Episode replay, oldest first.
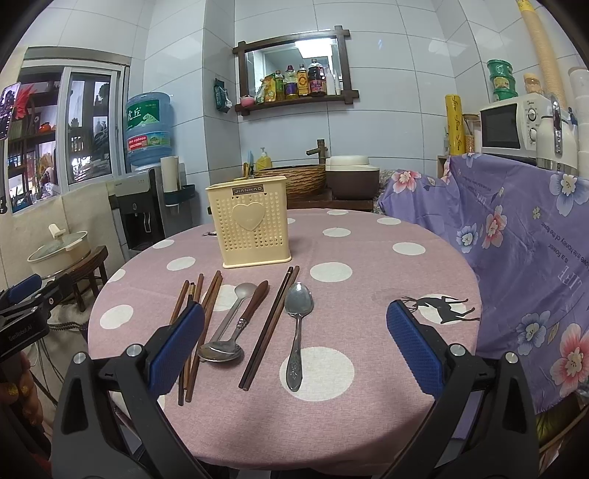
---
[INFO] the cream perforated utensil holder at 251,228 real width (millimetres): 131
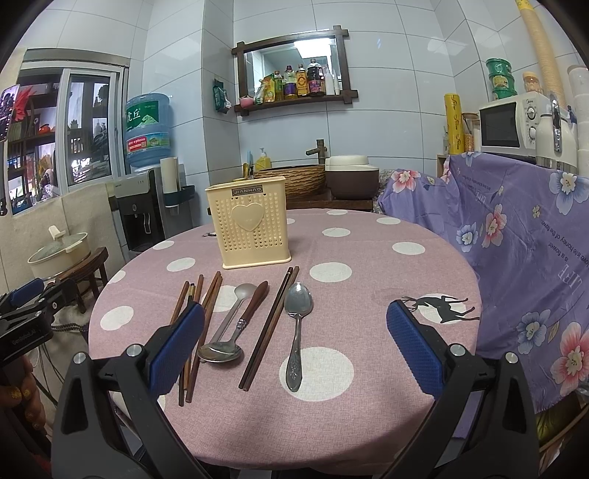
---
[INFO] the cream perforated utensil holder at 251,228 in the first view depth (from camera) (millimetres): 396
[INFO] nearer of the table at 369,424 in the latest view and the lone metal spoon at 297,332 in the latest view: table
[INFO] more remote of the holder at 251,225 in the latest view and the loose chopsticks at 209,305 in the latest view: holder
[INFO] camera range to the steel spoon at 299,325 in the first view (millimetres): 256
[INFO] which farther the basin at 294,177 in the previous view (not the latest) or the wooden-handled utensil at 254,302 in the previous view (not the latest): basin
